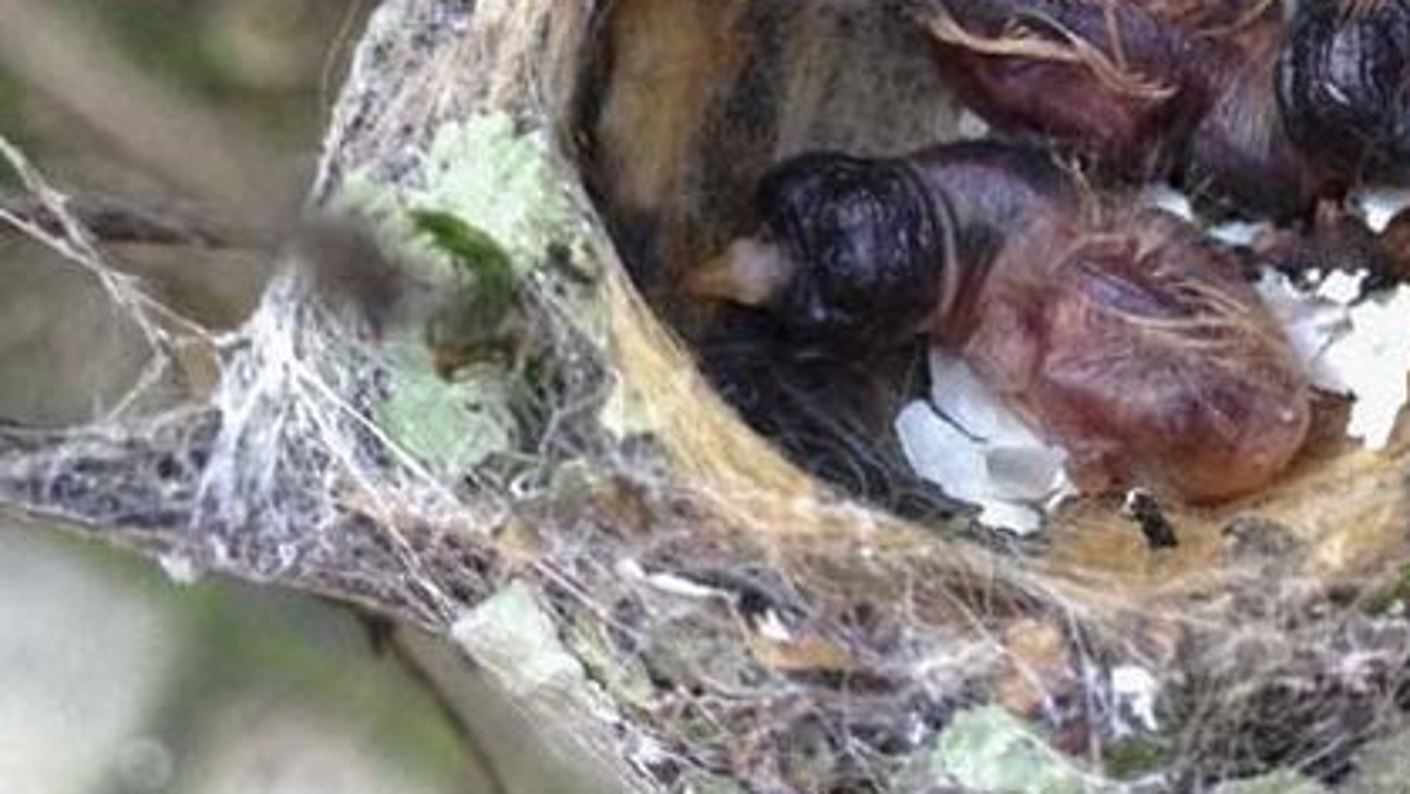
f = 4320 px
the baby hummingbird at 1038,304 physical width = 7 millimetres
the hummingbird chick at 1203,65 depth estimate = 141 millimetres
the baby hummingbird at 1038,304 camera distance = 137 millimetres
